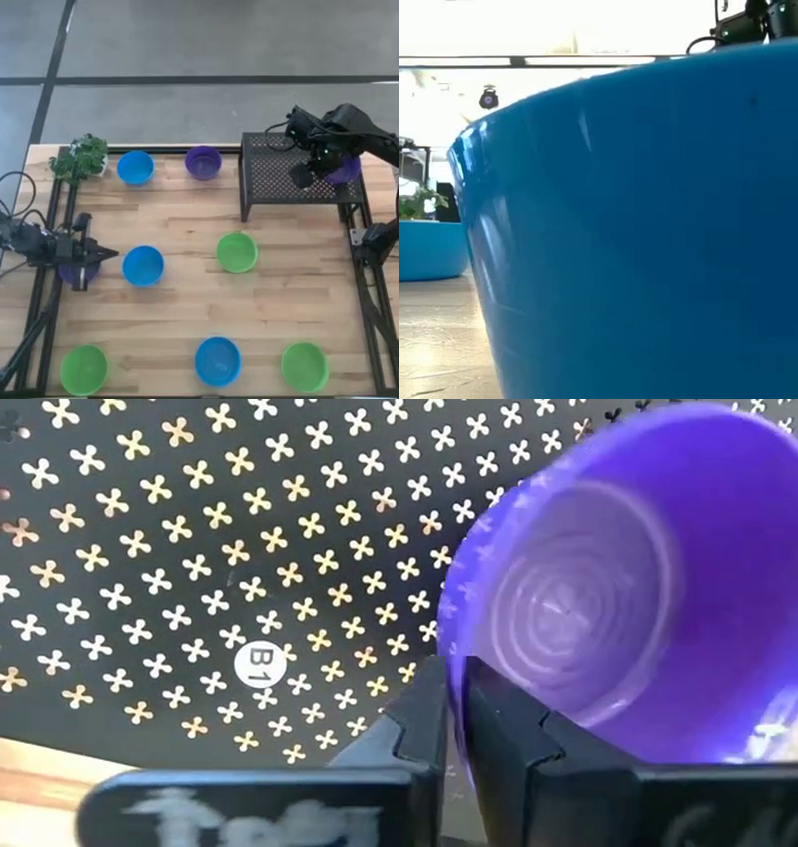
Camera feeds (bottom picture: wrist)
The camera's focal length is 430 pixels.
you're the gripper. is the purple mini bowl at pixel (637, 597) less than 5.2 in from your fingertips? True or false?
true
